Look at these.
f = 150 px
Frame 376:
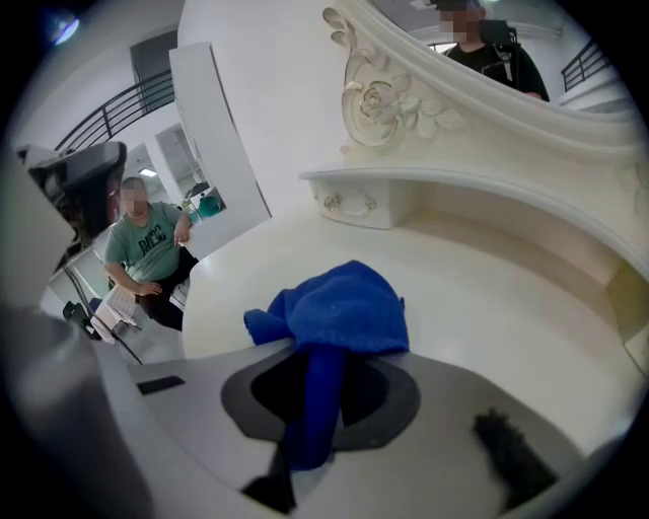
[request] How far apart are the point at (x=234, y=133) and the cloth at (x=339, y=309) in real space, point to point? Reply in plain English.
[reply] Straight-line distance, the point at (x=234, y=133) to the cloth at (x=339, y=309): 115.0 cm.
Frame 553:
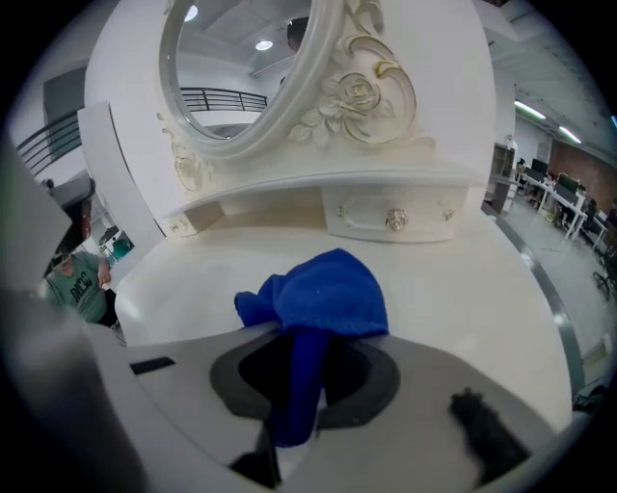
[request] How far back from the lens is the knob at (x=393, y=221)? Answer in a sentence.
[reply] By my estimate, the knob at (x=393, y=221) is 14.2 cm from the camera.
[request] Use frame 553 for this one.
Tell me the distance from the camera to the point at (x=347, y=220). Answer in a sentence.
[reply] In camera coordinates, the point at (x=347, y=220) has a depth of 17.6 cm.
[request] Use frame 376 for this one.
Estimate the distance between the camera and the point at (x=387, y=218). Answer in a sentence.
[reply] The point at (x=387, y=218) is at a depth of 20.1 cm.
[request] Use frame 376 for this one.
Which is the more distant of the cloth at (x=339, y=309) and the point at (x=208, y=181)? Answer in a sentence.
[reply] As for the cloth at (x=339, y=309) and the point at (x=208, y=181), the farther away is the point at (x=208, y=181).
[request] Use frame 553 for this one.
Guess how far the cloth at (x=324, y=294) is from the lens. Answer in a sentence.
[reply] The cloth at (x=324, y=294) sits 9.5 cm from the camera.
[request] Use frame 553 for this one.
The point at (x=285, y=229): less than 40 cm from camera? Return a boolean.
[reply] True
